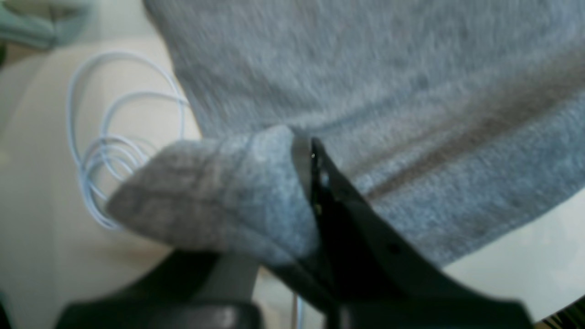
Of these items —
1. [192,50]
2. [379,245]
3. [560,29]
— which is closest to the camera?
[379,245]

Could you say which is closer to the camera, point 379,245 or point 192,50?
point 379,245

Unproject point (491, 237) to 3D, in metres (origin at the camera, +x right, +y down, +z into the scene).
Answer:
(0.149, 0.054, 0.188)

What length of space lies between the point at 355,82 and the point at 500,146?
117mm

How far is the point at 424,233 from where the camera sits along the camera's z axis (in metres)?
0.194

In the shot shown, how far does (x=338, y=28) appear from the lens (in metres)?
0.203

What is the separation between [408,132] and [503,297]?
0.146m

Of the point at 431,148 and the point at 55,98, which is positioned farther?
the point at 55,98

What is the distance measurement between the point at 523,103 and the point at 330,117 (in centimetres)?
14.0

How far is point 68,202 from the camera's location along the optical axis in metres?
0.295

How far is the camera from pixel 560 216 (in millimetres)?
176

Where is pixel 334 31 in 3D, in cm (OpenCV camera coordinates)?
(3.0, -11.2, 20.4)

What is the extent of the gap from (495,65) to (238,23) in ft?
0.694

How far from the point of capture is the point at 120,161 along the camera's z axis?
268 mm

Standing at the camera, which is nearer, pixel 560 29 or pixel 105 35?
pixel 560 29

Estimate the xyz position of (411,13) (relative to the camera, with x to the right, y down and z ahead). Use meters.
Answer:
(0.087, -0.117, 0.188)

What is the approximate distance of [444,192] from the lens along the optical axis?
0.191 metres

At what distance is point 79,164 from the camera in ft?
0.930

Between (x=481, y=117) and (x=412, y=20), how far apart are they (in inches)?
3.56

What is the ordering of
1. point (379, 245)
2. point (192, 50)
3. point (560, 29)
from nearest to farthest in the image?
1. point (379, 245)
2. point (560, 29)
3. point (192, 50)

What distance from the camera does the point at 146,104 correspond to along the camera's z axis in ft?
0.833

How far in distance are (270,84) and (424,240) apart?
182 mm

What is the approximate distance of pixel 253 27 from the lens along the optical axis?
22.0 cm
